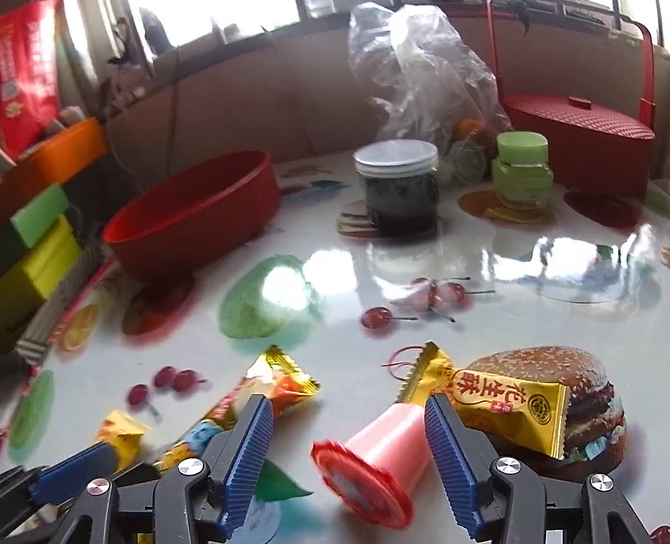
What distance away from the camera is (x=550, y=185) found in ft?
0.824

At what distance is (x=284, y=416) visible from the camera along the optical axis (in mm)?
160

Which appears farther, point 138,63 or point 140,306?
point 138,63

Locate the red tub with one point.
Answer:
(190, 211)

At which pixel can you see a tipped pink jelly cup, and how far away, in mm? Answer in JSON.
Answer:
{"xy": [380, 460], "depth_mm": 99}

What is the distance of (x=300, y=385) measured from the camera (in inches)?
6.38

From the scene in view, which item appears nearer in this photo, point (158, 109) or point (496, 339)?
point (496, 339)

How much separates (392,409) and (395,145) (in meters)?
0.228

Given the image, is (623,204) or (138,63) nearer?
(623,204)

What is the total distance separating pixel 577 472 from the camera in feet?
0.318

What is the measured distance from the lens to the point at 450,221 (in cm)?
27.1

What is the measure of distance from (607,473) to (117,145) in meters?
0.731

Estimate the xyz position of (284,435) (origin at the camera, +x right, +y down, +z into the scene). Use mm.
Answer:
(-26, 81, 151)

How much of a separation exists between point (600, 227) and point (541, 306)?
134mm

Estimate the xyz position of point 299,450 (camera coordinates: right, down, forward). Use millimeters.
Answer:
(-18, 85, 143)

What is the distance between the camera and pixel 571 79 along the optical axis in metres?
0.374

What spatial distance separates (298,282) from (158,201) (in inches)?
11.86

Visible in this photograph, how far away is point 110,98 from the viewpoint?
45.8 cm

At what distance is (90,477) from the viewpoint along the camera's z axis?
114 mm

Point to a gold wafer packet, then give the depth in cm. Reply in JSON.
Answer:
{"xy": [505, 401], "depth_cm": 12.0}
